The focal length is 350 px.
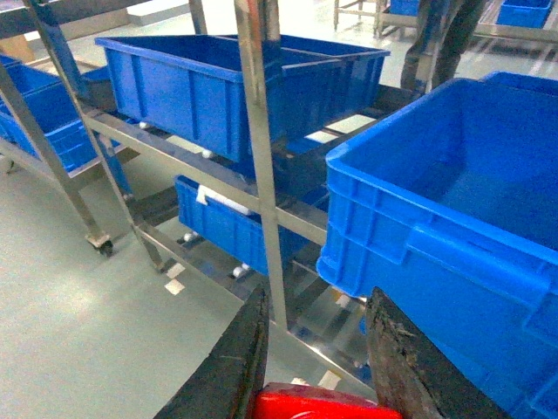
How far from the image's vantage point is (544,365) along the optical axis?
300mm

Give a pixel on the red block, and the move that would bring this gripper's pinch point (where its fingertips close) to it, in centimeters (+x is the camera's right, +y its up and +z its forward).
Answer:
(323, 403), offset (-0.1, -1.5, -3.0)

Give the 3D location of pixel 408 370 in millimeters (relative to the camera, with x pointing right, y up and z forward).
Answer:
(25, -31, 71)

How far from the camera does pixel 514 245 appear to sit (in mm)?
259

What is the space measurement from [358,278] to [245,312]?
12.83 inches

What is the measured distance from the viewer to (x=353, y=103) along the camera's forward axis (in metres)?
1.037

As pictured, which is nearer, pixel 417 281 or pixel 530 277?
pixel 530 277

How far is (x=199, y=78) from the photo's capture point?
0.652m

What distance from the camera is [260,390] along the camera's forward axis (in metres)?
0.085

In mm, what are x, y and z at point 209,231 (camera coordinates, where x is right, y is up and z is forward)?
(-234, -43, 1090)

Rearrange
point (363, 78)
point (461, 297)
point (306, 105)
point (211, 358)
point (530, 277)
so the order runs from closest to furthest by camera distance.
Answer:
1. point (211, 358)
2. point (530, 277)
3. point (461, 297)
4. point (306, 105)
5. point (363, 78)

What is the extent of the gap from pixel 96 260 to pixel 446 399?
1.584 meters

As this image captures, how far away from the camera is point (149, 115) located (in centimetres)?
81.6

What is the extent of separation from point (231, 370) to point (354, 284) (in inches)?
14.17

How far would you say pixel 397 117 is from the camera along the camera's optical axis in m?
0.449

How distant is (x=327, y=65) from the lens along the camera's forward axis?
788 mm

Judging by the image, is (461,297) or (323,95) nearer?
(461,297)

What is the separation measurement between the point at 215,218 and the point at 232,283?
19.6cm
